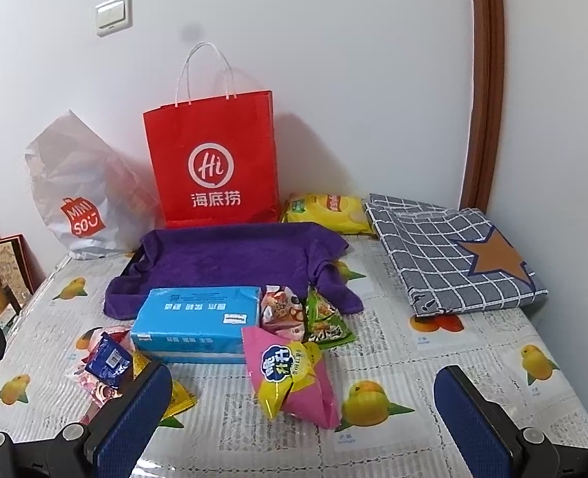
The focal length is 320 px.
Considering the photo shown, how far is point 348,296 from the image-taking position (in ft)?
1.408

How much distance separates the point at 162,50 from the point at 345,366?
0.667m

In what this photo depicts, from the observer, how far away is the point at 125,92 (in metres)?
0.565

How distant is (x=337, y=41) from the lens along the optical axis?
543mm

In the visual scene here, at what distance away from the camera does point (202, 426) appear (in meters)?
0.274

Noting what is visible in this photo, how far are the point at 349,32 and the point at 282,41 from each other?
0.134 m

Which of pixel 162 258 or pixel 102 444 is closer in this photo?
pixel 102 444

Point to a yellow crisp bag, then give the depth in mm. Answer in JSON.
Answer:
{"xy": [331, 212], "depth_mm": 611}

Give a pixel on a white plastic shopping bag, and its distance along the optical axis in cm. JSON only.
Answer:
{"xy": [82, 194], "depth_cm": 48.6}

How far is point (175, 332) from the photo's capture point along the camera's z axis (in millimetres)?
324

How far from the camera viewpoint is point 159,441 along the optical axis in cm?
25.2

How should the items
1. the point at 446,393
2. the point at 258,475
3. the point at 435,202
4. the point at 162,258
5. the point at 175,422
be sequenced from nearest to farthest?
the point at 446,393 → the point at 258,475 → the point at 175,422 → the point at 162,258 → the point at 435,202

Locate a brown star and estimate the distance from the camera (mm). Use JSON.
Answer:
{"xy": [495, 255], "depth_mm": 487}

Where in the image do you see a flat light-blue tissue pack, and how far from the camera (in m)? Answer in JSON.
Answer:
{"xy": [197, 328], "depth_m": 0.328}

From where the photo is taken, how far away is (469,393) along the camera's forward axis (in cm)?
7.7

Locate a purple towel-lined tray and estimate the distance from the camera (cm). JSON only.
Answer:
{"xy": [225, 261], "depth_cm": 53.8}

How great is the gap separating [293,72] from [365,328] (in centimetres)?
49.8

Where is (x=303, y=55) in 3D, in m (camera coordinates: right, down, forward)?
(0.016, -0.371, 0.558)

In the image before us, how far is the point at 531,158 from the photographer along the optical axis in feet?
1.506

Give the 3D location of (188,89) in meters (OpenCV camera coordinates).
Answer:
(-0.218, -0.315, 0.577)

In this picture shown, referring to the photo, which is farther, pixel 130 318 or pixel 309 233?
pixel 309 233

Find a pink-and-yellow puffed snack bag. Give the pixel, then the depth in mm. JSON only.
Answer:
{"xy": [292, 378], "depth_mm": 267}

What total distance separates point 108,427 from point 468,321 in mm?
447
